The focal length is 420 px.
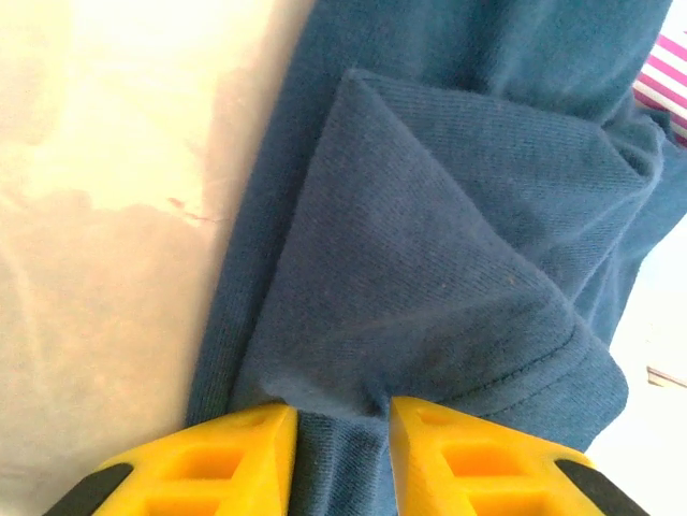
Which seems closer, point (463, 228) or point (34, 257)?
point (34, 257)

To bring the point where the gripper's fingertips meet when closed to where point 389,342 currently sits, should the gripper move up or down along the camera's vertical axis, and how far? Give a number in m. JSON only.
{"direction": "up", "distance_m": 0.019}

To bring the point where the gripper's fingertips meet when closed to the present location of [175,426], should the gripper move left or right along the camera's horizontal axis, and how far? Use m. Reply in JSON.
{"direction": "left", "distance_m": 0.030}

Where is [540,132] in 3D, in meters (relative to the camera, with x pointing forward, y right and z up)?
(0.095, 0.046, 0.029)

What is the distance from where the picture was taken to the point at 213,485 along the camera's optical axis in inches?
2.30

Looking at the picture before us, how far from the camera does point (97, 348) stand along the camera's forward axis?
0.062 meters

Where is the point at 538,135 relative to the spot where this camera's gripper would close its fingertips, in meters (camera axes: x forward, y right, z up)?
(0.002, 0.045, 0.063)

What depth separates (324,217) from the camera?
0.231 ft

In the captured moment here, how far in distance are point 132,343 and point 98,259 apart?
15 mm

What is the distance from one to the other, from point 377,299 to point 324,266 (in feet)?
0.037

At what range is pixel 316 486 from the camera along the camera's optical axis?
0.294ft

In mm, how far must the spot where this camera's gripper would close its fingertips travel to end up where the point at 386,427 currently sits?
11

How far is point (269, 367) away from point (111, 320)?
27 mm

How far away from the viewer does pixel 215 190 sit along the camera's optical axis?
6.7cm

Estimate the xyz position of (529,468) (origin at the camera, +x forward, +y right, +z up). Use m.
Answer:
(0.061, 0.028, -0.031)

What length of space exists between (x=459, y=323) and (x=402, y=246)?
0.027 meters

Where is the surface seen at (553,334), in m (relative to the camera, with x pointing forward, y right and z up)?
(0.095, 0.049, -0.017)

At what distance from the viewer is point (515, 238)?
0.353 ft

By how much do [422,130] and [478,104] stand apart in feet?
0.048

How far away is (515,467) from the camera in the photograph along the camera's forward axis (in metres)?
0.064

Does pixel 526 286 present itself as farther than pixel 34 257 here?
Yes

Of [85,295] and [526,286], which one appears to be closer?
[85,295]

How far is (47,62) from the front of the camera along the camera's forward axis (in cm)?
4.8

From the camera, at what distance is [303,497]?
0.294 ft
